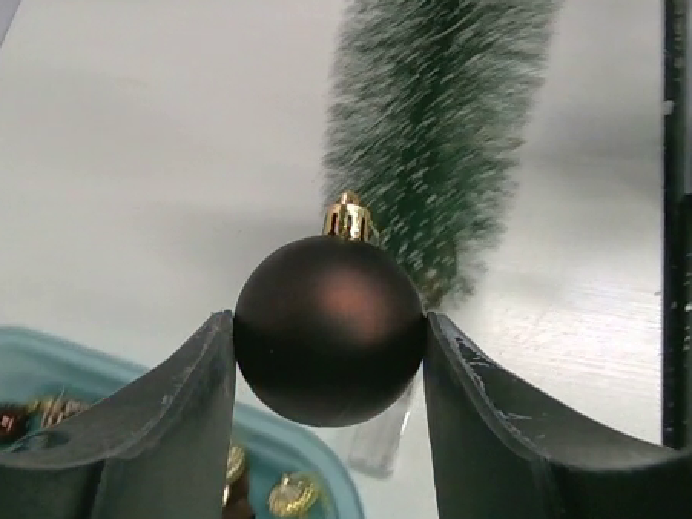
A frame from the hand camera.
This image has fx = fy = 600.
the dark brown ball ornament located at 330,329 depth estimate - 13 cm.
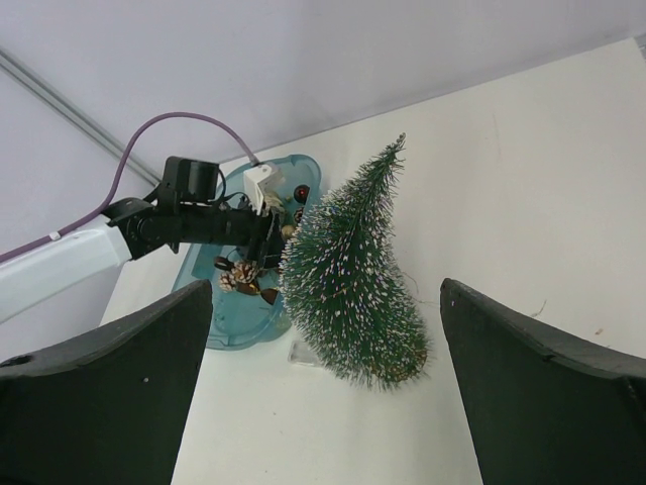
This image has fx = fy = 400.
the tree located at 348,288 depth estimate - 26 cm.
